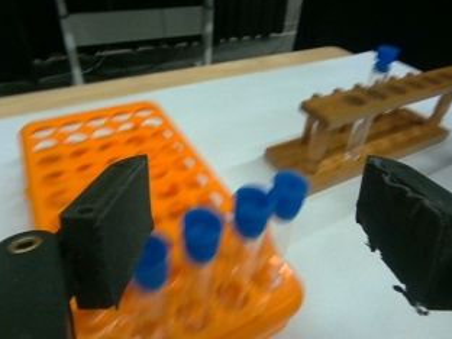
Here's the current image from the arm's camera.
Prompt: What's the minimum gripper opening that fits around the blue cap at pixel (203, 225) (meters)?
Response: 0.012 meters

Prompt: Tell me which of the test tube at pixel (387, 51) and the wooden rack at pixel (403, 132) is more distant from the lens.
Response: The wooden rack

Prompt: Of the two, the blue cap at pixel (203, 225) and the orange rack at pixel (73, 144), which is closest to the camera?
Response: The blue cap

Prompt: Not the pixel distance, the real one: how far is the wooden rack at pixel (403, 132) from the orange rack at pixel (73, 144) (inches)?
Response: 14.3 inches

